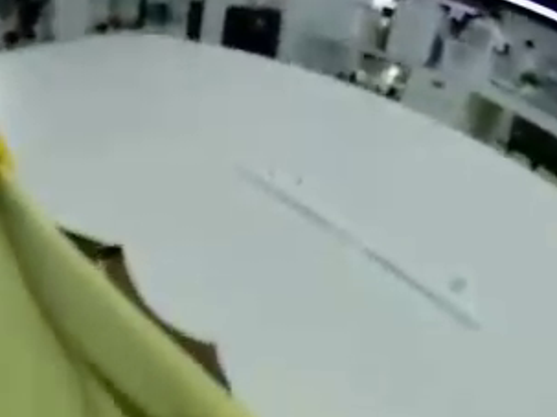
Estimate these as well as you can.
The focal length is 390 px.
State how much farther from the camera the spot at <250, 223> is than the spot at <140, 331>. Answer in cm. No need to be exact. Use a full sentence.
Measured from the camera, the spot at <250, 223> sits behind the spot at <140, 331> by 20cm.
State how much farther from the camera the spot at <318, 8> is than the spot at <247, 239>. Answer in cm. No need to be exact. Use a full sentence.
Measured from the camera, the spot at <318, 8> sits behind the spot at <247, 239> by 230cm.
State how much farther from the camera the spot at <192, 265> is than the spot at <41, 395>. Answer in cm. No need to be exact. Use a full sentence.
Measured from the camera, the spot at <192, 265> sits behind the spot at <41, 395> by 14cm.
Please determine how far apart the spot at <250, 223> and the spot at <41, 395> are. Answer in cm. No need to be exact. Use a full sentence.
The Euclidean distance from the spot at <250, 223> to the spot at <41, 395> measures 23cm.
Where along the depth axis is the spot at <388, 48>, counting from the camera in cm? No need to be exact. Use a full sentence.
The camera depth at the spot at <388, 48> is 225cm.
